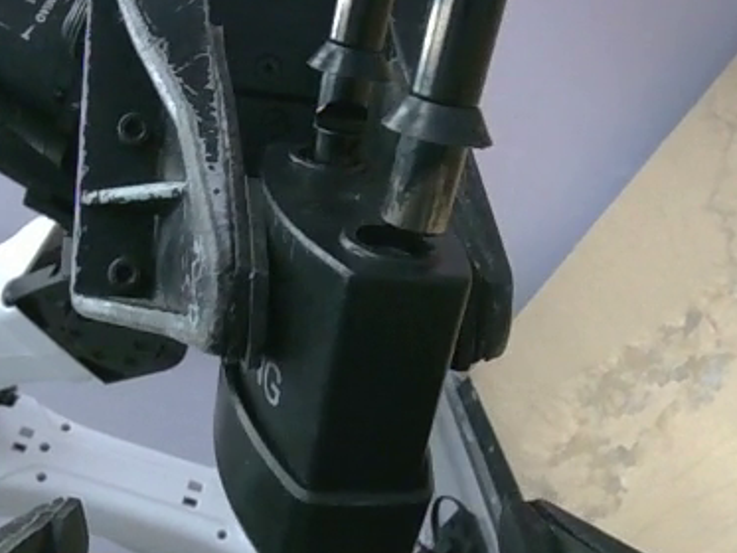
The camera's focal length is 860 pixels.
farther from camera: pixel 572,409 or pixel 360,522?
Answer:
Pixel 572,409
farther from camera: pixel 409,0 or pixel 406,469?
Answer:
Pixel 409,0
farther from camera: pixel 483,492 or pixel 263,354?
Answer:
Pixel 483,492
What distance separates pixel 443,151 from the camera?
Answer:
10.1 centimeters
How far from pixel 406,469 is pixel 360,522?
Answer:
0.9 centimeters
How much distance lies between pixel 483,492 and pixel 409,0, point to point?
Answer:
51.4 centimeters
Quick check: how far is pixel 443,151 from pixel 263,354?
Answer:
3.8 centimeters
